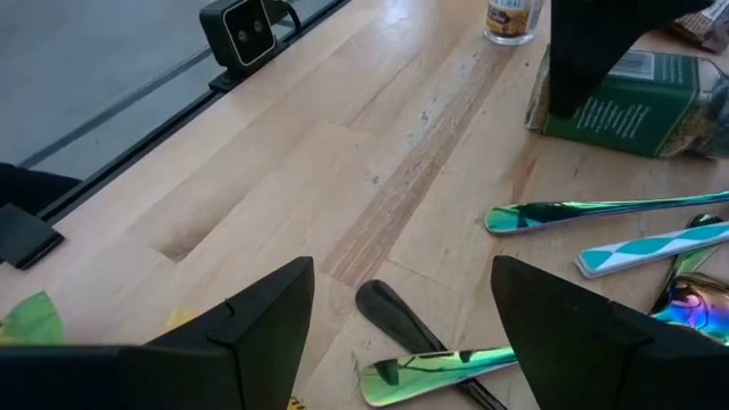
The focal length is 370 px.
Operator: Which direction, right or left, gets the teal spoon at pixel [515, 218] over to the green-lidded jar at pixel [654, 114]?
Robot: right
Operator: In the image, is the teal spoon at pixel [515, 218] down or up with respect to the green-lidded jar at pixel [654, 114]?
Robot: down
Operator: Quick check: if the gripper pushes 8 centimeters straight ahead, do the fingertips go beyond the green-lidded jar at pixel [654, 114]?
Robot: no
